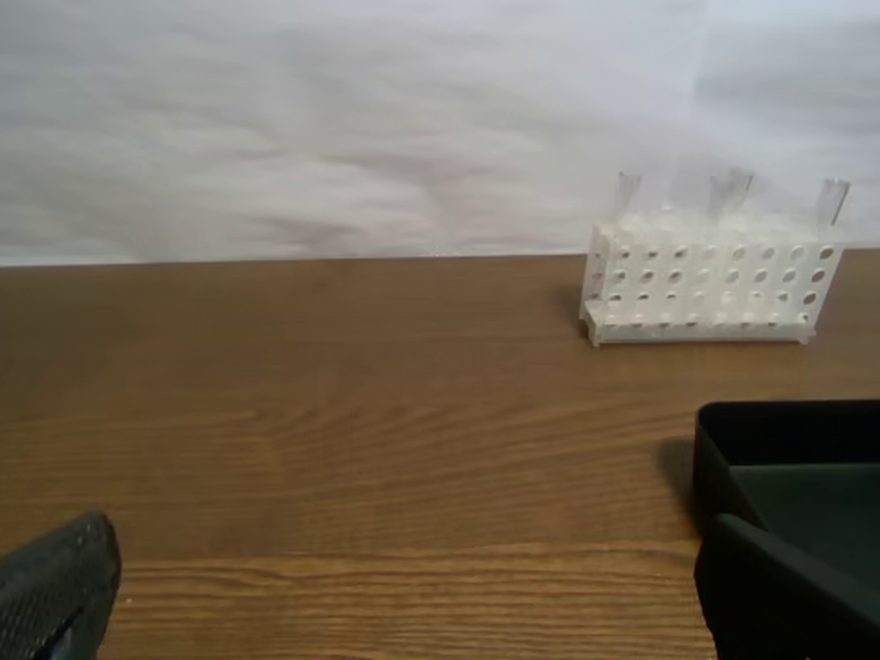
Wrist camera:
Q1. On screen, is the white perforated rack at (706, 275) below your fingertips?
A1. no

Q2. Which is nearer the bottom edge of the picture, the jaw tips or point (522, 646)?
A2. point (522, 646)

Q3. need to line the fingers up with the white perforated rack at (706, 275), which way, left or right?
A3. right

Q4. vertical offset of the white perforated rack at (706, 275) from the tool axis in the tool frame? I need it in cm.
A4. down by 8.7 cm

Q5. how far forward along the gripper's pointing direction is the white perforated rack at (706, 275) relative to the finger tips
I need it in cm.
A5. 35.8 cm

